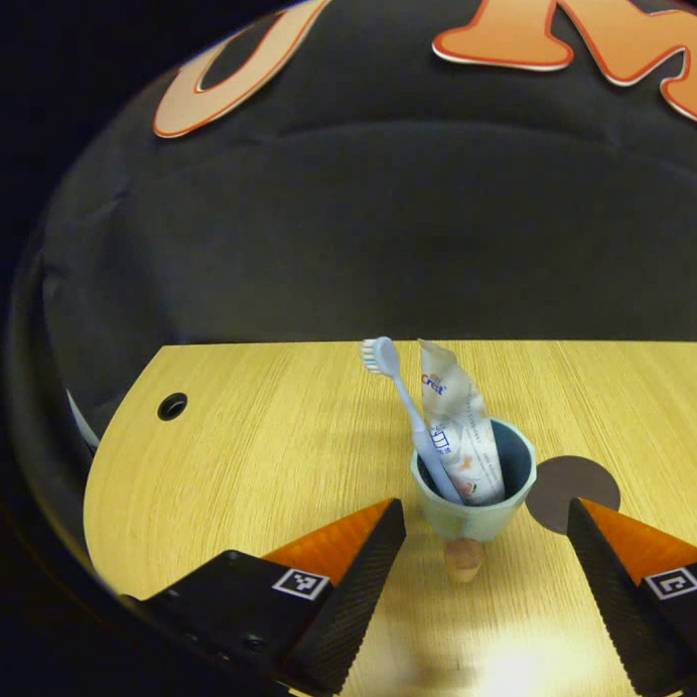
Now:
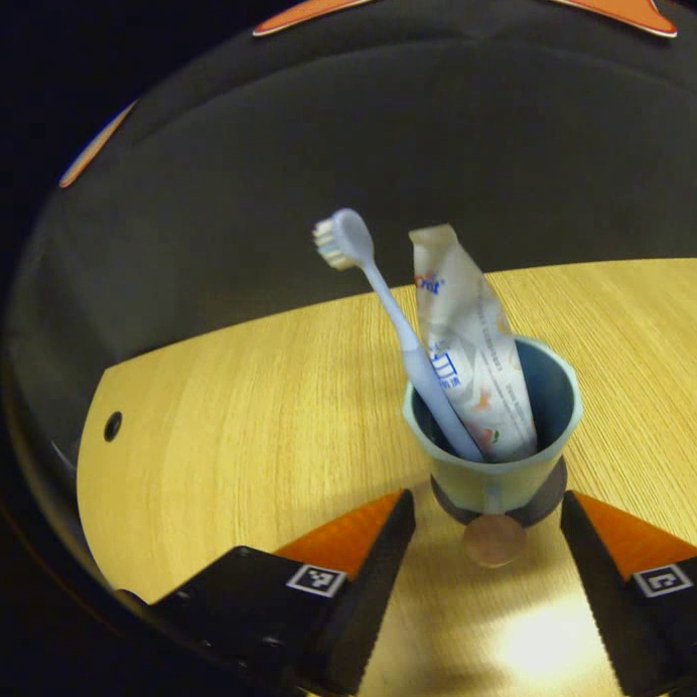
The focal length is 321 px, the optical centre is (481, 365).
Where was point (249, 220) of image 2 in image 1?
[315, 247]
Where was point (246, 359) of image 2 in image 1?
[281, 371]
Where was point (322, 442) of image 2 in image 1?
[343, 458]
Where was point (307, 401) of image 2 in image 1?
[335, 420]
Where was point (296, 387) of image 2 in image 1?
[326, 405]
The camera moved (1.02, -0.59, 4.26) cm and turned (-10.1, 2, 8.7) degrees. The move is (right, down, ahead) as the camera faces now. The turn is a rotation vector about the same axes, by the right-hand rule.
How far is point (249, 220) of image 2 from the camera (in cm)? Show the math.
In image 1: (315, 247)
Lens distortion: too large to triangulate
Depth ≈ 22.7 cm
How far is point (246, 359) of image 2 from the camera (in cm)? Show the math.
In image 1: (281, 371)
Lens distortion: too large to triangulate
Depth ≈ 33.9 cm
